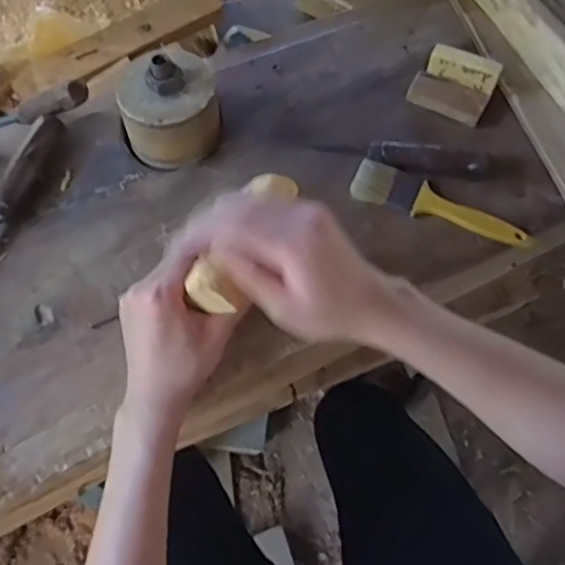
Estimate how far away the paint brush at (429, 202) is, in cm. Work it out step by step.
Opposite edges: (352, 179), (531, 239)
True span across the line of sight ≈ 18.9 cm
Apparent span = √((531 - 352)² + (239 - 179)²) = 189 px
Focal length ≈ 590 px
Depth = focal length · true span / apparent span = 590 · 18.9 / 189 = 59.0 cm
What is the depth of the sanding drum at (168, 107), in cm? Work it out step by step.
Opposite edges: (171, 44), (171, 170)
True span across the line of sight ≈ 13.0 cm
Apparent span = 170 - 44 = 126 px
Depth = focal length · true span / apparent span = 590 · 13.0 / 126 = 60.9 cm
